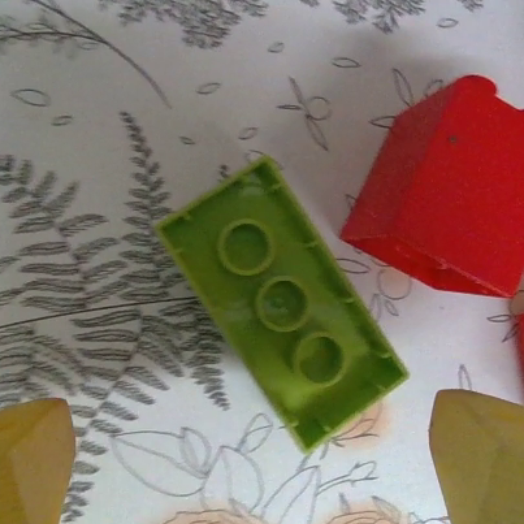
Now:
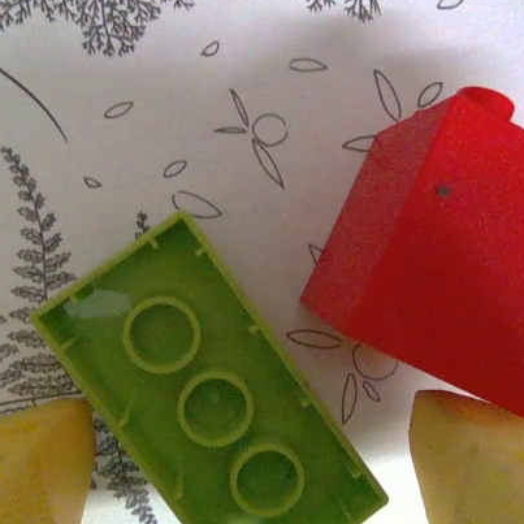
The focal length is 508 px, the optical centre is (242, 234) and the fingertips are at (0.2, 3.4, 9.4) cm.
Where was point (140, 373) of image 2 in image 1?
[229, 276]
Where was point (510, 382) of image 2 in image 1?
[495, 277]
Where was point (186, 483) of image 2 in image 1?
[261, 360]
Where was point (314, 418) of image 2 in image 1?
[355, 312]
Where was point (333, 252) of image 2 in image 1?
[365, 198]
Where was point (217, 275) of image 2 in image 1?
[288, 203]
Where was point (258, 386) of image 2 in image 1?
[315, 288]
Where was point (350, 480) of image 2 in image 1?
[381, 360]
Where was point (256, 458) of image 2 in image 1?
[312, 342]
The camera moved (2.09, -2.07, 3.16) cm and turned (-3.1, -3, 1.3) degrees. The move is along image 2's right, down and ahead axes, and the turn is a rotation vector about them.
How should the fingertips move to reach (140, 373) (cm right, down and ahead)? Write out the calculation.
Match in image 1: (229, 276)
Lens distortion: small
With the camera's turn undone = (229, 276) rotated by (3.1, 3, -1.3) degrees = (256, 248)
Shift in y = 248 - 373 = -125 px
Pixels from centre = 248 - 234 = 14 px
Depth = (focal length * move down - pixels from centre * move ahead) / shift = (508 * (-2.07) - 14 * 3.16) / (-125) = (-1051.56 - 44.24) / (-125) = -1095.8 / (-125) = 8.8 cm
Right of the camera = (x - centre x) * depth / focal length = (140 - 242) * 8.8 / 508 = -1.8 cm
Down from the camera = (y - centre y) * depth / focal length = (373 - 234) * 8.8 / 508 = 2.4 cm
Offset = (right, down, depth) - fingertips = (-1.8, 2.4, 8.8) - (0.2, 3.4, 9.4) = (-2.0, -1.0, -0.6) cm
Between the fingers? maybe
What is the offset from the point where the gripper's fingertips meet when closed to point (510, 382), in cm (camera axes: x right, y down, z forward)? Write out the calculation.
Match in image 1: (495, 277)
Lens distortion: small
With the camera's turn undone = (495, 277) rotated by (3.1, 3, -1.3) degrees = (529, 244)
Shift in y = 244 - 382 = -138 px
Pixels from centre = 244 - 234 = 10 px
Depth = (focal length * move down - pixels from centre * move ahead) / shift = (508 * (-2.07) - 10 * 3.16) / (-138) = (-1051.56 - 31.6) / (-138) = -1083.16 / (-138) = 7.8 cm
Right of the camera = (x - centre x) * depth / focal length = (510 - 242) * 7.8 / 508 = 4.1 cm
Down from the camera = (y - centre y) * depth / focal length = (382 - 234) * 7.8 / 508 = 2.3 cm
Offset = (right, down, depth) - fingertips = (4.1, 2.3, 7.8) - (0.2, 3.4, 9.4) = (3.9, -1.1, -1.6) cm
Between the fingers? maybe
